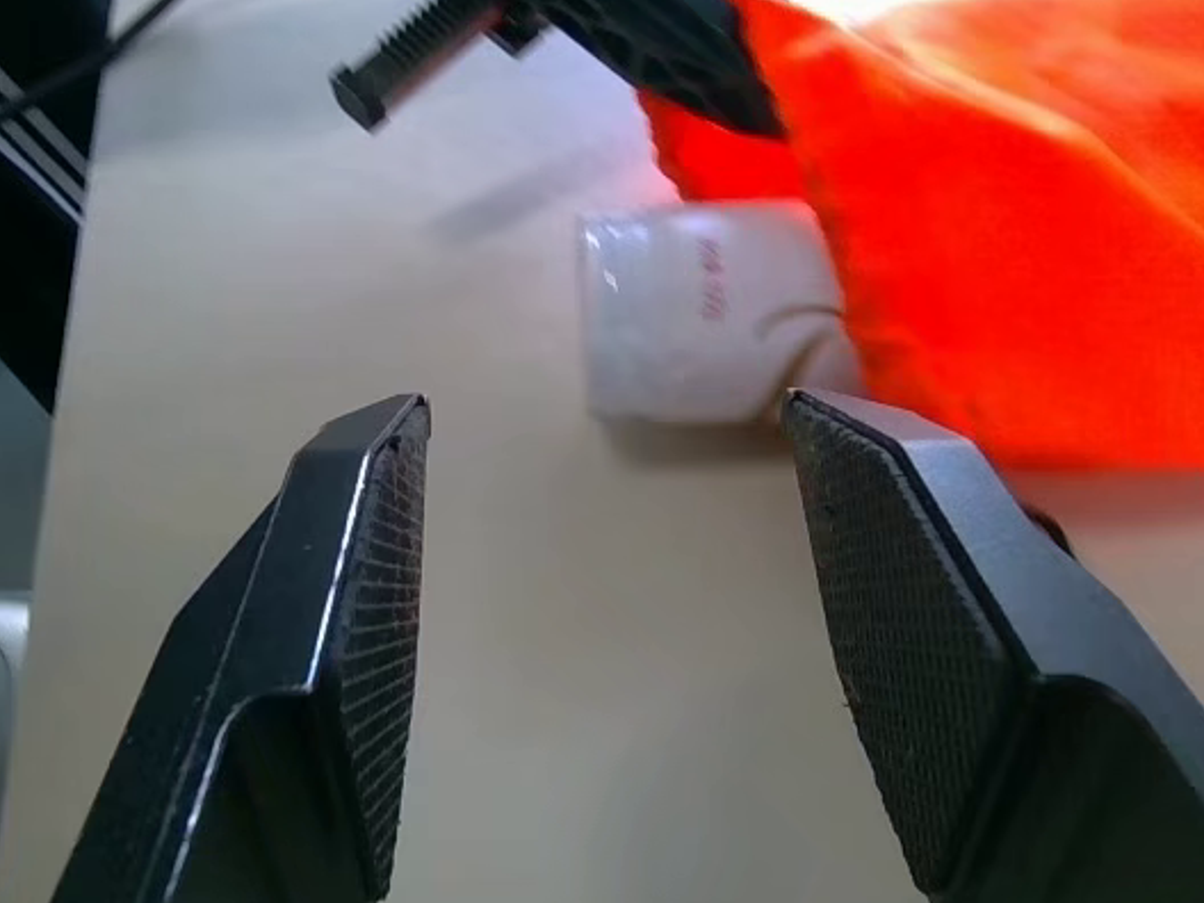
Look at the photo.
### Along the viewing direction, how far away is the cap located at 696,313? (in inches) Return JSON.
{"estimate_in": 6.8}

### Let me know whether the cap located at 696,313 exceeds 1.3 inches in width. Return JSON.
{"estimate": true}

